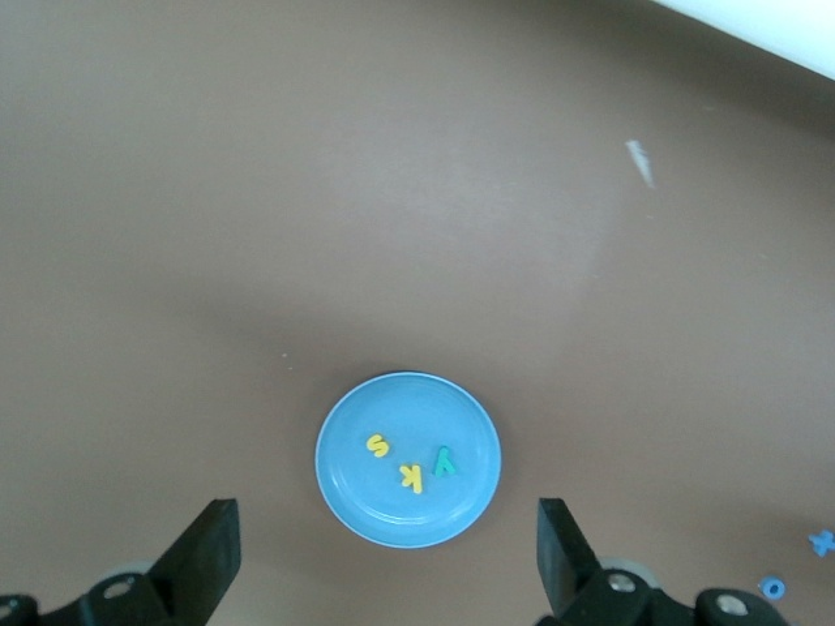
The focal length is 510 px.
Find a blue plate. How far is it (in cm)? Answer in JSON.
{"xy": [392, 515], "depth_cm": 56.5}
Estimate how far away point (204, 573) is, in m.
0.125
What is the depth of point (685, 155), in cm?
52.8
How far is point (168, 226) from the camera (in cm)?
52.7
